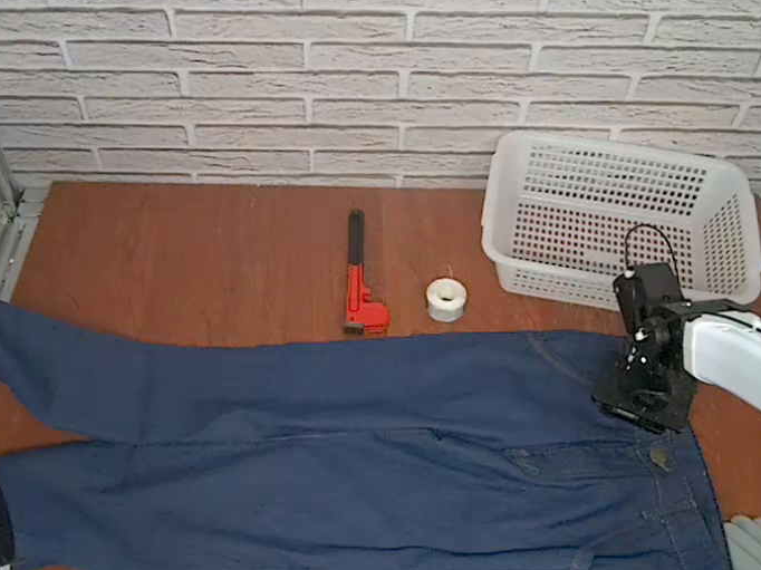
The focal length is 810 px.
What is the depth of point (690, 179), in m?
1.181
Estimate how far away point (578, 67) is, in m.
1.122
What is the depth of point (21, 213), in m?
1.255
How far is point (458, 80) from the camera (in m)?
1.131
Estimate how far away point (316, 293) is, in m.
1.127
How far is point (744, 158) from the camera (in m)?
1.243
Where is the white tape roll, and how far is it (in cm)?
(448, 300), 110.0 cm
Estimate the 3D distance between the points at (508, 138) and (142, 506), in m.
0.710
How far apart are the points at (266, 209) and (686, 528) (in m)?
0.719
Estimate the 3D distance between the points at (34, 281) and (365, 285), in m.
0.467
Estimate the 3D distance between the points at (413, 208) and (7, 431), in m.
0.643
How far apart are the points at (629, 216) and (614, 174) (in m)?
0.073
